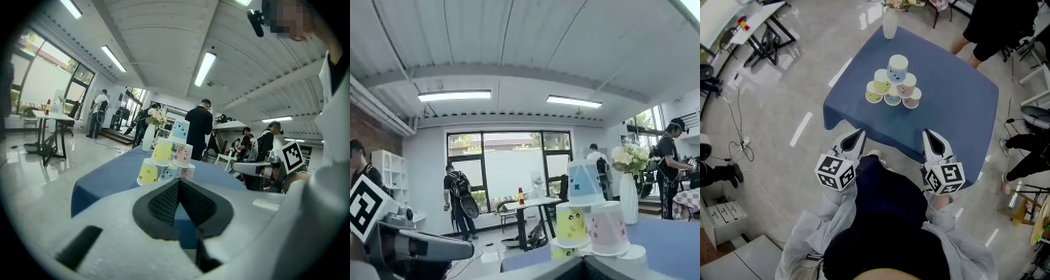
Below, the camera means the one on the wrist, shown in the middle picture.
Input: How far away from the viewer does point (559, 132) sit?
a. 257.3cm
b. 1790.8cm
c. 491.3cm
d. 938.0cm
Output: c.
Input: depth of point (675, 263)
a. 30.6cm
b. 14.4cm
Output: b.
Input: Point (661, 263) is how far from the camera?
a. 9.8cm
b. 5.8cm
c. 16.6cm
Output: c.
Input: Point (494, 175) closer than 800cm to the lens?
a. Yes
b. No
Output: a.
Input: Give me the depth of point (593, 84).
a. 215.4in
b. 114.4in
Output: b.
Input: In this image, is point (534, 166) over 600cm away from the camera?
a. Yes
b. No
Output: b.
